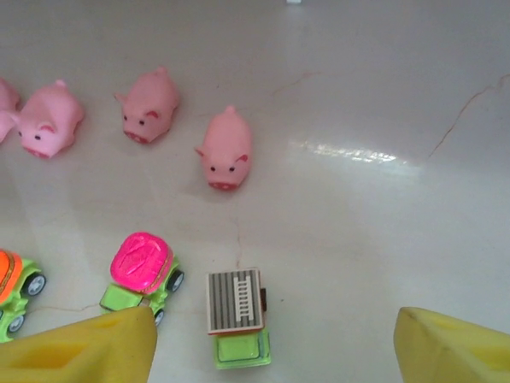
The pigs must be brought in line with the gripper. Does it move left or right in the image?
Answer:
right
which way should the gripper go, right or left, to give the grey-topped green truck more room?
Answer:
right
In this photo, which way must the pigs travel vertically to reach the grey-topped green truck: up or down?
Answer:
down
